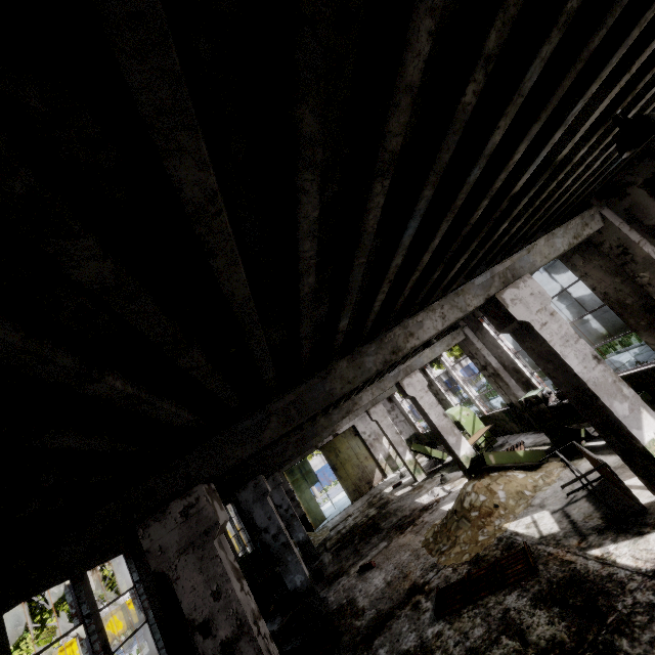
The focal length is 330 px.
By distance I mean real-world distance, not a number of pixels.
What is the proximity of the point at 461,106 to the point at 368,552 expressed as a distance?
1267 centimetres

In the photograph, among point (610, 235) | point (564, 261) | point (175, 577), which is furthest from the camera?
point (564, 261)

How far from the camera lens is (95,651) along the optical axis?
230 inches

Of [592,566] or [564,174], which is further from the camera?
[592,566]

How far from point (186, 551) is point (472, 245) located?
5135 millimetres

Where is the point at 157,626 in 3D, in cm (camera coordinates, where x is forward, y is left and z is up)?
(753, 392, -688)

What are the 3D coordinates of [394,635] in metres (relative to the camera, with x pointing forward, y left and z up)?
(6.16, -1.26, -5.79)

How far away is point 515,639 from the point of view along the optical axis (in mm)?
4465

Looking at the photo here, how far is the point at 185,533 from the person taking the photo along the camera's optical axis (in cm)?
386

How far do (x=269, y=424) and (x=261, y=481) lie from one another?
6.05 metres

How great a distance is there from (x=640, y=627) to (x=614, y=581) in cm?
77

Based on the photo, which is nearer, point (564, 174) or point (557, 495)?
point (564, 174)

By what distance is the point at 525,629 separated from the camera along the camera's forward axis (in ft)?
14.8

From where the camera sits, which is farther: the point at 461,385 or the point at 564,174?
the point at 461,385

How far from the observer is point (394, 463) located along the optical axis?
21.4m

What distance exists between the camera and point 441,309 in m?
5.29

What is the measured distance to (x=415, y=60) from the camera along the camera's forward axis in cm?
140

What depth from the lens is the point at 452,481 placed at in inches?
479

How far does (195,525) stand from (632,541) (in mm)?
6049

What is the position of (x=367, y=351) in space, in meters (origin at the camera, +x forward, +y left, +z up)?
(4.90, -0.60, -0.36)

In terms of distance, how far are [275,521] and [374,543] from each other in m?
4.35

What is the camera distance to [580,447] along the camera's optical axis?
6.30 m

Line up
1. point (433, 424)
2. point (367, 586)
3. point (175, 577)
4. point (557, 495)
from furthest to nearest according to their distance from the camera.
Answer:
point (433, 424), point (367, 586), point (557, 495), point (175, 577)
